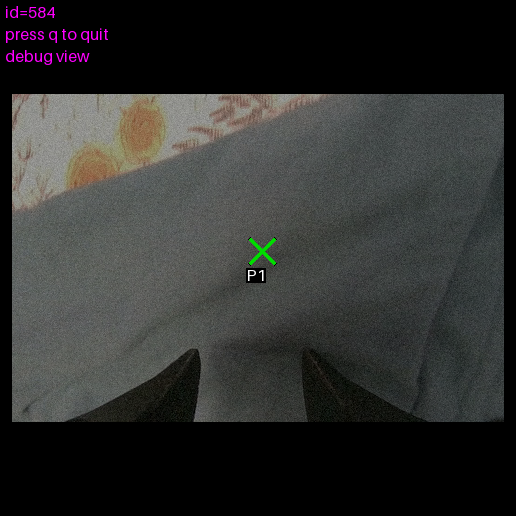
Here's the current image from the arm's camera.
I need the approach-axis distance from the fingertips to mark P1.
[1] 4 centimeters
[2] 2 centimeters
1

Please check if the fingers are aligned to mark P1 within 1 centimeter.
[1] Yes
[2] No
2

